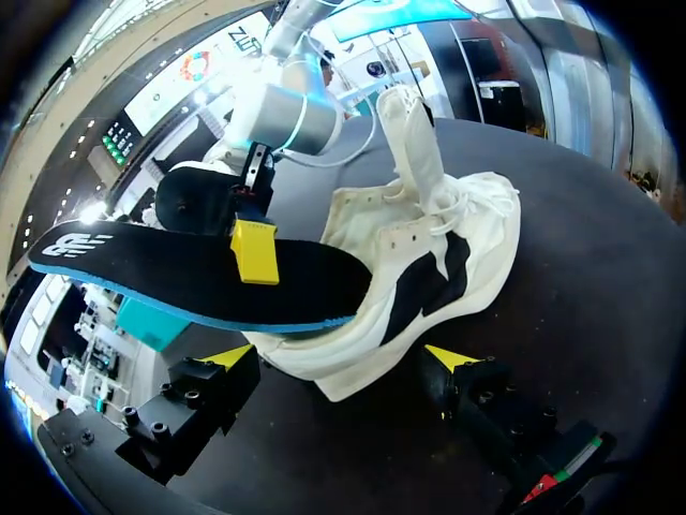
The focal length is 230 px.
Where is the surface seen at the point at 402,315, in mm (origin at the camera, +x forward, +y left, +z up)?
(141, -40, -35)

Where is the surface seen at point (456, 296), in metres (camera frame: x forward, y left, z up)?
(0.154, -0.086, -0.025)

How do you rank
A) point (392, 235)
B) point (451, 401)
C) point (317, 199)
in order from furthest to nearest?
point (317, 199) → point (392, 235) → point (451, 401)

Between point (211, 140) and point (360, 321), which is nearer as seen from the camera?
point (360, 321)

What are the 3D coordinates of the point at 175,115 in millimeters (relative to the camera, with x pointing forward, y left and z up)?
(3834, 4405, 3922)

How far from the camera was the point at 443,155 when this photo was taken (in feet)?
1.170

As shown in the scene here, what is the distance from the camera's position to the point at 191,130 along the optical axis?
14.039 ft

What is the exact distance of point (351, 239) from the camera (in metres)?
0.175

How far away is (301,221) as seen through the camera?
1.389ft

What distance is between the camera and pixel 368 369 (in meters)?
0.165

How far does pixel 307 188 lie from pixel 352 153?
0.156 m

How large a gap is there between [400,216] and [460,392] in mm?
132

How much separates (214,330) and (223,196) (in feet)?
0.856

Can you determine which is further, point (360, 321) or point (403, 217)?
point (403, 217)

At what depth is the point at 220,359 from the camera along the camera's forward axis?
7.8cm

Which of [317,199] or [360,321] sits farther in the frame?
[317,199]

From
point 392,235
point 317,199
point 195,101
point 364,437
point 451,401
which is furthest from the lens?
point 195,101

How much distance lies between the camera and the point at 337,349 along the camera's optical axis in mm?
132

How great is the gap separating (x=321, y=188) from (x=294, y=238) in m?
0.159

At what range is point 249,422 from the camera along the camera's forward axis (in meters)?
0.195

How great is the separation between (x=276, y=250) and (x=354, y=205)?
0.068 metres

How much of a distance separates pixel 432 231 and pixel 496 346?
11.3cm

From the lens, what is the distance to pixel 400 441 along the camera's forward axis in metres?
0.132
